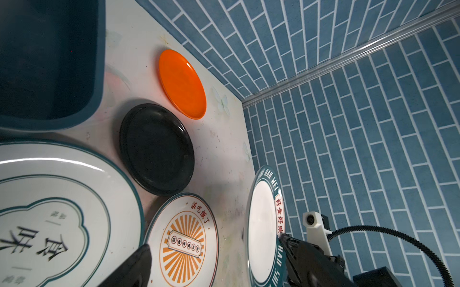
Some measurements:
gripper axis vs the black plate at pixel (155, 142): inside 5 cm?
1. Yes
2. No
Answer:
2. No
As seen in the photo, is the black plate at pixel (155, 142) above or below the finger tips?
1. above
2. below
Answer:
1. above
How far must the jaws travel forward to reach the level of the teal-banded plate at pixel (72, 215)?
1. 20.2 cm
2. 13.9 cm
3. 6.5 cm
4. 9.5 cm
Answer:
3. 6.5 cm
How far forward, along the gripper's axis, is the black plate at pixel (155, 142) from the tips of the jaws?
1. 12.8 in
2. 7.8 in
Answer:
2. 7.8 in
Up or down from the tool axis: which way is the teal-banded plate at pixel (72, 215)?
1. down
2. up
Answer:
1. down
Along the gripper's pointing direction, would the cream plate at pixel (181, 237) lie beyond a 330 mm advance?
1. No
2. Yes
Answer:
1. No
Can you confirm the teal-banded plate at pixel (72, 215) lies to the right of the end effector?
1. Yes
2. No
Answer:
2. No
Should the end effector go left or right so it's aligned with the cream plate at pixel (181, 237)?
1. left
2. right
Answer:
1. left
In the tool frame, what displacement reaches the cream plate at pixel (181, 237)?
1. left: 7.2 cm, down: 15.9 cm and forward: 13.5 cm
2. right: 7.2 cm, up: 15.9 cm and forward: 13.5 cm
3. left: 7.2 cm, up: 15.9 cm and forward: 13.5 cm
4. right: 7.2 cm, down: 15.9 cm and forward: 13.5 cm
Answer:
1. left: 7.2 cm, down: 15.9 cm and forward: 13.5 cm
